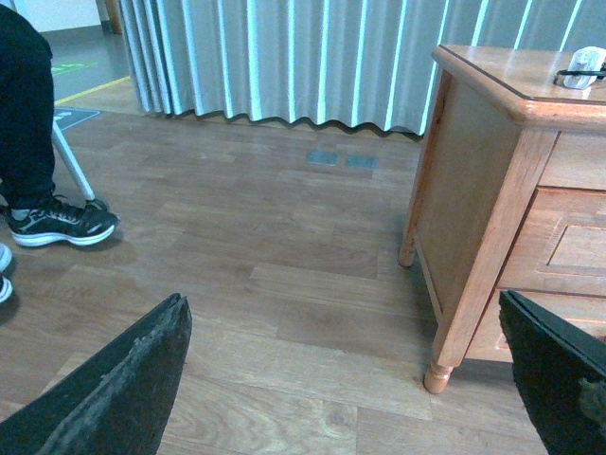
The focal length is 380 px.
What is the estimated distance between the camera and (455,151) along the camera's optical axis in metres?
0.631

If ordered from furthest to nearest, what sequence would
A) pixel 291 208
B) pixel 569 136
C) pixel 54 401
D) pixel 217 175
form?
pixel 217 175, pixel 291 208, pixel 569 136, pixel 54 401

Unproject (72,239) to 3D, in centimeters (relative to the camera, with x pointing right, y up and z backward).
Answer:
(-61.4, -1.6, -99.9)

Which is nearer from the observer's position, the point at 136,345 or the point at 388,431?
the point at 136,345

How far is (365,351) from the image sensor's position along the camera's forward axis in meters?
0.756

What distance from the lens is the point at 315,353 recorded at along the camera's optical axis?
0.751 m

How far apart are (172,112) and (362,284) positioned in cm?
160.3

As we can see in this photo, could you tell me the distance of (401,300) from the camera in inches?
34.99

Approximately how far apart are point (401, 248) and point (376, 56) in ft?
3.951

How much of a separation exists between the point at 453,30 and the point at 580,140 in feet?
5.156

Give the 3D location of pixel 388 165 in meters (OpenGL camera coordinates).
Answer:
(0.366, 0.289, -1.610)

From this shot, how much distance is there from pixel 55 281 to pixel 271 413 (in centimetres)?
63.7

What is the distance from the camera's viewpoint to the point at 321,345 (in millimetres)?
768

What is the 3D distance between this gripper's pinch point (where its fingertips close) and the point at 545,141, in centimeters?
40.1

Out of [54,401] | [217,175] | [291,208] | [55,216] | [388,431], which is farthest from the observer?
[217,175]

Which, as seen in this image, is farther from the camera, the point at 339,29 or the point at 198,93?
the point at 198,93

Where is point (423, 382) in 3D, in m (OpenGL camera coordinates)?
(0.224, -0.276, -0.696)

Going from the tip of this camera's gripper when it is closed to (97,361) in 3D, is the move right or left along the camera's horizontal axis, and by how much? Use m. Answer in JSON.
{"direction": "left", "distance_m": 0.049}

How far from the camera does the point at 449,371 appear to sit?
63.2cm

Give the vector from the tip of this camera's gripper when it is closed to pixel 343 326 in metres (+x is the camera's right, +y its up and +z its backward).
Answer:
(0.077, -0.182, -0.712)

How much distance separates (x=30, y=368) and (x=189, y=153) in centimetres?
111.1

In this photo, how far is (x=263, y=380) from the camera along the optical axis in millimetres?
692

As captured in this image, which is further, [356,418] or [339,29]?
[339,29]

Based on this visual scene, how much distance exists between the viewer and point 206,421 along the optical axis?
62.1cm

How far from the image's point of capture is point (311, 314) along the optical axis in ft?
2.762

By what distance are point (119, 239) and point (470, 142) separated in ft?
3.052

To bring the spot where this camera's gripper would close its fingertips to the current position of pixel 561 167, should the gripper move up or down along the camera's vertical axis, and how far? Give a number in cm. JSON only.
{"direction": "up", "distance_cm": 9.1}
